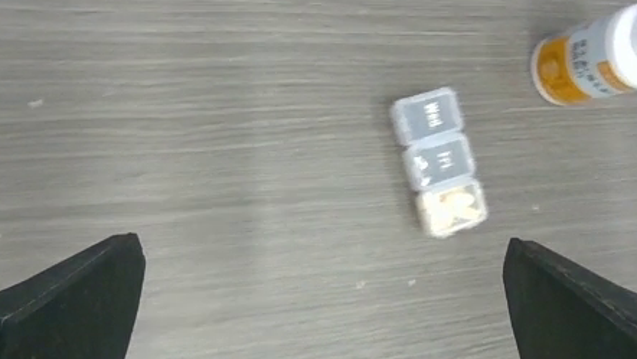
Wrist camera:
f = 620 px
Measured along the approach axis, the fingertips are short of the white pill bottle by 19.8 cm.
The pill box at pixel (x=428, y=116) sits 24.2 cm from the gripper's fingertips.
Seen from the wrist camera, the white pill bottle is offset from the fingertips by 16.8 cm right.
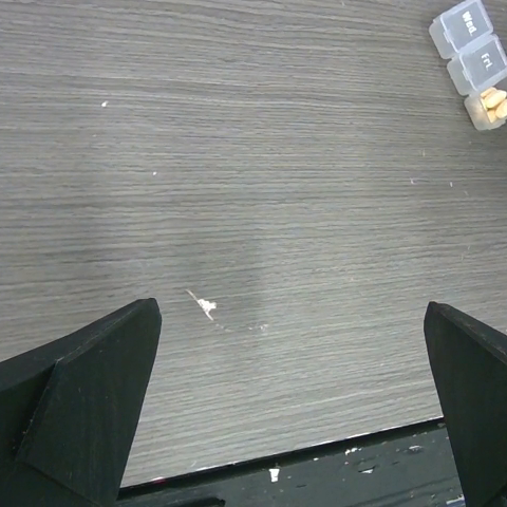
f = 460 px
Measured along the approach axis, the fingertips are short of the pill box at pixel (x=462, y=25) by 23.7 cm.
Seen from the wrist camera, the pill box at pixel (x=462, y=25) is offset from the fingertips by 11.6 cm right.
